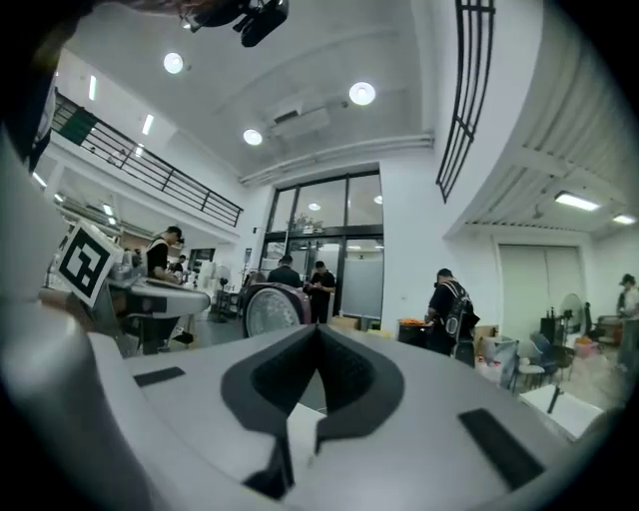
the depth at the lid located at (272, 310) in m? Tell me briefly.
It's about 0.43 m away.

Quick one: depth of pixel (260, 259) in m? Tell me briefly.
Depth: 4.42 m.

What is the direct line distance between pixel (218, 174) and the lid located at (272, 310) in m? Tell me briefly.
Around 5.53 m, point to point.

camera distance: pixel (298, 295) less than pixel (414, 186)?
Yep

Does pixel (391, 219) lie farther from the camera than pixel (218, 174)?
Nope

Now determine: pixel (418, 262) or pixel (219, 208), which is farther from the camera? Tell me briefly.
Pixel (219, 208) is the farther one.

